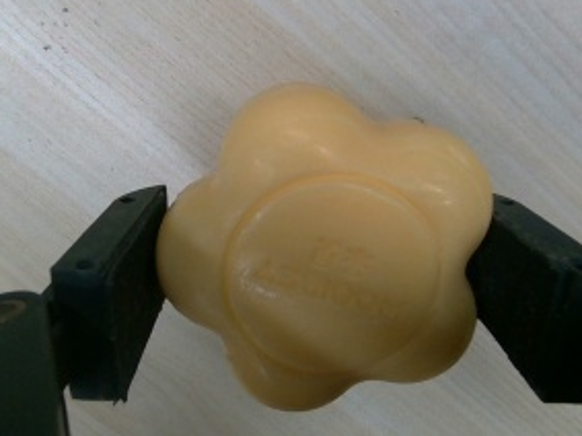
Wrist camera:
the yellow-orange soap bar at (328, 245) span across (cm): 5.8
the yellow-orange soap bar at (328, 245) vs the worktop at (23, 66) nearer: yellow-orange soap bar
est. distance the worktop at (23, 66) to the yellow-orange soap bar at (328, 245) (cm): 11.2
